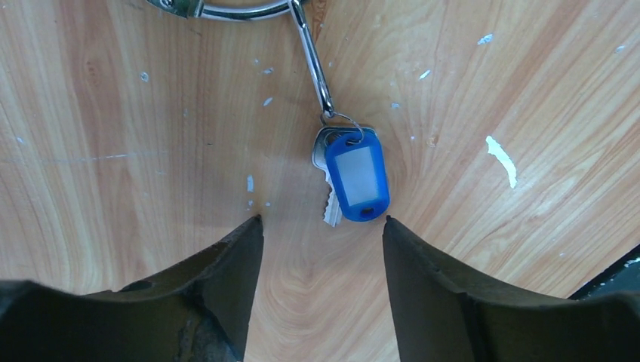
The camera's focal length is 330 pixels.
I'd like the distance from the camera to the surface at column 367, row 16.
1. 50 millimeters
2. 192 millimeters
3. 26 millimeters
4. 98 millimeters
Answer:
4.
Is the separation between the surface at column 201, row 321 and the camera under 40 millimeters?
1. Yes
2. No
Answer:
2.
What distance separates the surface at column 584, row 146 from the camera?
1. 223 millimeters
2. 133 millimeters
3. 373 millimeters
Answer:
2.
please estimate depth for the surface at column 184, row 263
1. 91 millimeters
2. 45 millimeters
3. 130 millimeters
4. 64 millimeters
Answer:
1.
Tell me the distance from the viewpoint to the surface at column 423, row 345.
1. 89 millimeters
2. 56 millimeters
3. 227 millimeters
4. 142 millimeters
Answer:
1.
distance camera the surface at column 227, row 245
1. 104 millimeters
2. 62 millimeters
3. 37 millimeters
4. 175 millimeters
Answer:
1.
